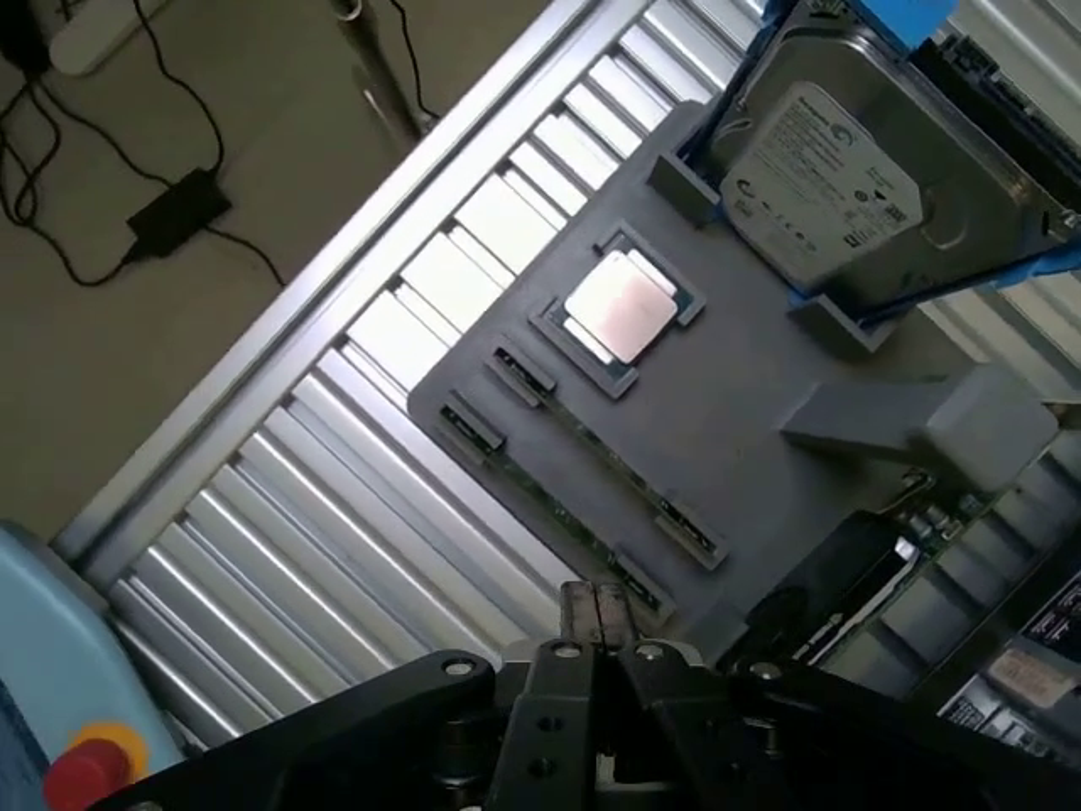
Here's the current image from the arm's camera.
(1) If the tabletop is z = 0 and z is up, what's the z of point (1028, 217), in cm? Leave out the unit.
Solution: 15.0
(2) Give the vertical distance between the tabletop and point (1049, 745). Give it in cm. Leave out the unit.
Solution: 5.1
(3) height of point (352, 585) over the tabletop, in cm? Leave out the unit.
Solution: 0.0
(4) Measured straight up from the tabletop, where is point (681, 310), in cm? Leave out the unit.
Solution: 2.0
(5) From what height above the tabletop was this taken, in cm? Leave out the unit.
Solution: 33.3
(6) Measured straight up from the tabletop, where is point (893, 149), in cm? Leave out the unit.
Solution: 13.5
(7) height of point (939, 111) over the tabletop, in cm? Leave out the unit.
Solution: 15.5
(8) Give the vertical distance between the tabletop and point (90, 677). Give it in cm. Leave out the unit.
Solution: 4.4
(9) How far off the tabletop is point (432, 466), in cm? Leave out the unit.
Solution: 0.0
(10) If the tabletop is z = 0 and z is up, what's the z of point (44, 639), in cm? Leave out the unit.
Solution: 4.4
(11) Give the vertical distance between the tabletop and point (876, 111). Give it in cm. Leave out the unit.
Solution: 14.1
